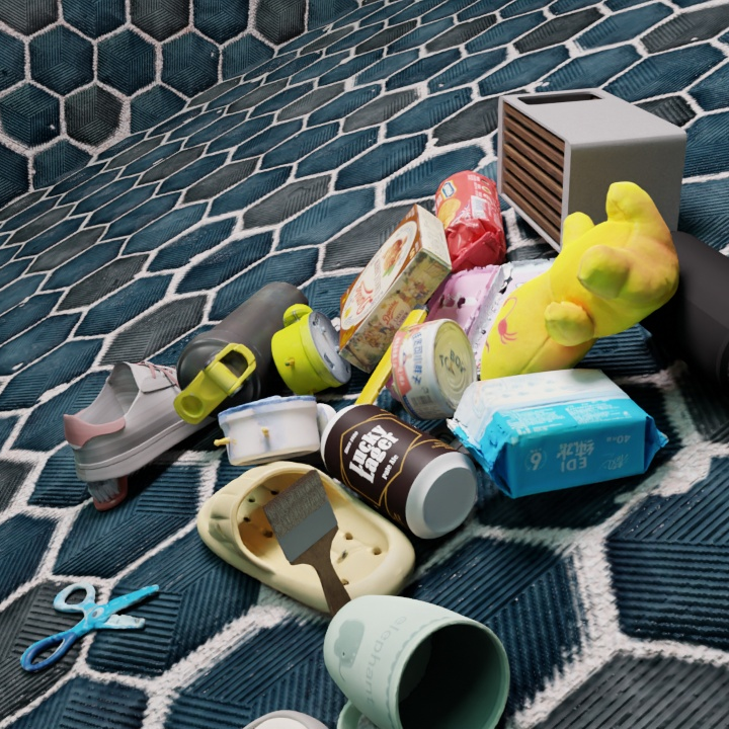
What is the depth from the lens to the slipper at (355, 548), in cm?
76.2
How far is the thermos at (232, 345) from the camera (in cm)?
101.2
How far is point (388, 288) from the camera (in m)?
0.964
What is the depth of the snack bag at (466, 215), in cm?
108.2
